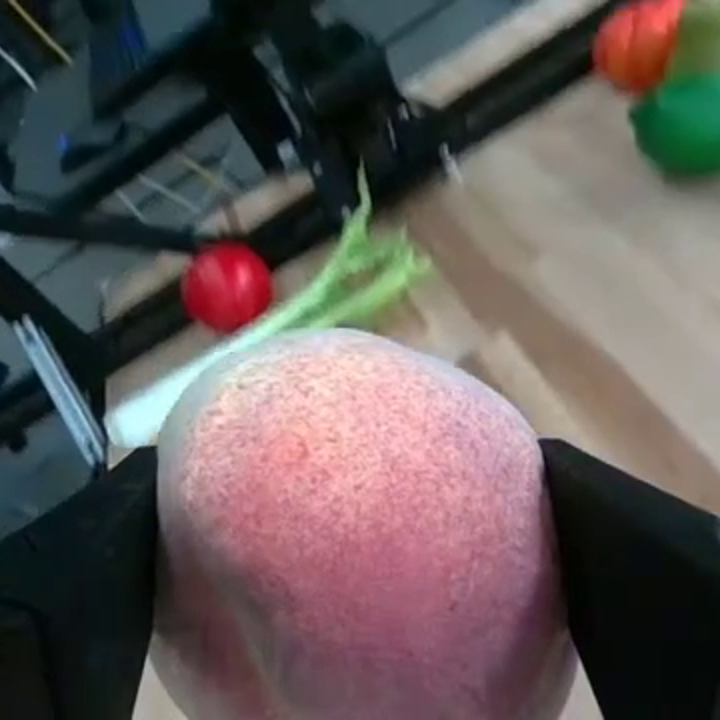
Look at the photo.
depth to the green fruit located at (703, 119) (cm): 42.3
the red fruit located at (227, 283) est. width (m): 0.081
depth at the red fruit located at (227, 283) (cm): 57.1
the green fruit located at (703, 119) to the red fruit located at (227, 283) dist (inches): 14.6
